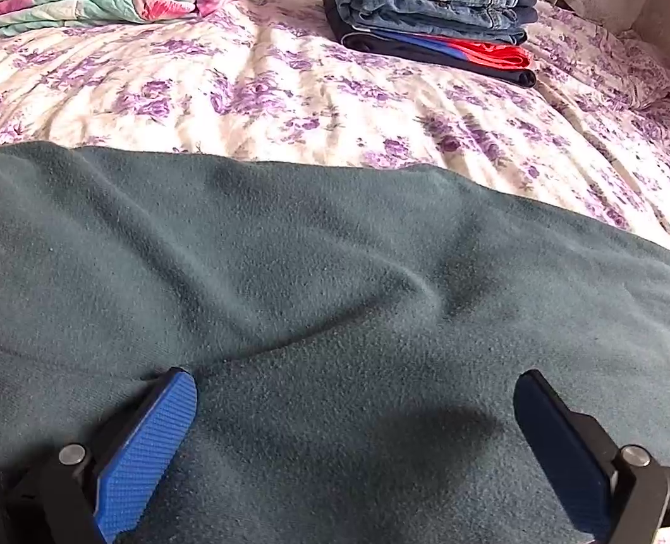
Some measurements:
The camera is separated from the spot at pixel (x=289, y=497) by 0.084 m.
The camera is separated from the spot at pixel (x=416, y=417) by 0.103 m.
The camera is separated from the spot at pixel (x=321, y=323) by 0.121 m.
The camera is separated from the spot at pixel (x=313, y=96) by 0.252 m.
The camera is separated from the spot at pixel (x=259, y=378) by 0.104 m.
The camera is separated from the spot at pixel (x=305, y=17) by 0.419 m.
